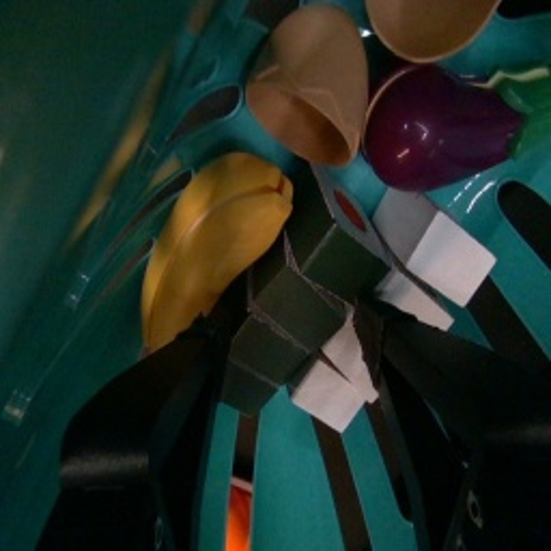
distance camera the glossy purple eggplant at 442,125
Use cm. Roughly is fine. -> 12 cm.
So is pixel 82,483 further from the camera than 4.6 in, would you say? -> No.
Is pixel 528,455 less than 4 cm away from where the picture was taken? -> No.
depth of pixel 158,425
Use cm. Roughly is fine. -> 7 cm.
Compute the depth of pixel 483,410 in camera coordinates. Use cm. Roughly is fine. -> 7 cm.
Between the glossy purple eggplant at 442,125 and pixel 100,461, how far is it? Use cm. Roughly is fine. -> 12 cm.
